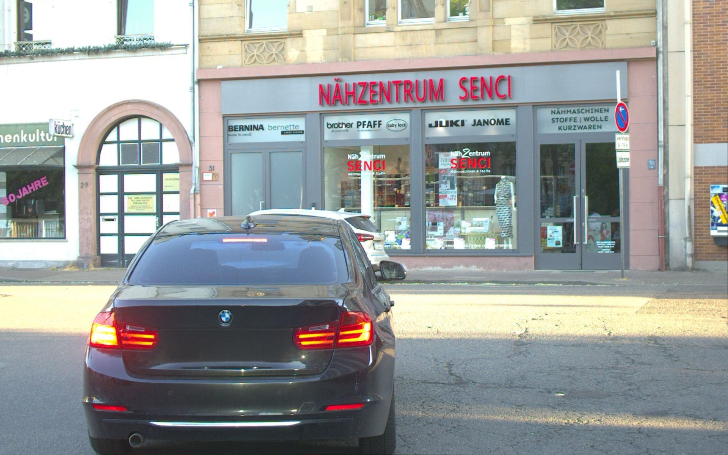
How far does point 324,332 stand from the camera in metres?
6.77

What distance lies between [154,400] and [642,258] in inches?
843

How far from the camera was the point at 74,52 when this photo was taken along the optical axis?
31.5 meters

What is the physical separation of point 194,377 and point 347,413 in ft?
2.67

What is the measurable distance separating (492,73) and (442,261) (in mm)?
4196

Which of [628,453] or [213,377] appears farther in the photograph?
[628,453]

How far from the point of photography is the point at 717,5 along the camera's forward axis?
2655 cm

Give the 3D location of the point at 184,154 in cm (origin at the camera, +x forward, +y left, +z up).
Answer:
(3091, 422, 161)

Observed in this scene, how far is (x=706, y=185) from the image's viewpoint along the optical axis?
87.5 feet

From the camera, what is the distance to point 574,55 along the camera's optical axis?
27319 mm

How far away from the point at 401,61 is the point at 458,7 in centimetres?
173

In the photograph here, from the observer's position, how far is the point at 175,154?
30.9 metres

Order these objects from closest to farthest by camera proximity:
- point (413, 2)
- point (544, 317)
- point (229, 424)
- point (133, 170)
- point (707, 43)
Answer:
point (229, 424) → point (544, 317) → point (707, 43) → point (133, 170) → point (413, 2)

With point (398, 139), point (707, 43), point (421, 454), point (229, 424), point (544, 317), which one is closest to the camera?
point (229, 424)

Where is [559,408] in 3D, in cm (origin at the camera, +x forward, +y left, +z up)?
(940, -143, -133)

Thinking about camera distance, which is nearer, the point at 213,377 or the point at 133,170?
the point at 213,377

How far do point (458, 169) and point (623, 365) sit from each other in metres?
17.9

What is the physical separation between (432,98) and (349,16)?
2737mm

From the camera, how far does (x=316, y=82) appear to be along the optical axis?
29371mm

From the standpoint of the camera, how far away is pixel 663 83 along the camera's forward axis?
26883 mm

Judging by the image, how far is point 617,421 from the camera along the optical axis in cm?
898

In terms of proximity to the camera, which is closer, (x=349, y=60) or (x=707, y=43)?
(x=707, y=43)

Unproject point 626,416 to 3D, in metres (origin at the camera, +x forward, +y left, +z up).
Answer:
(9.06, -1.85, -1.34)
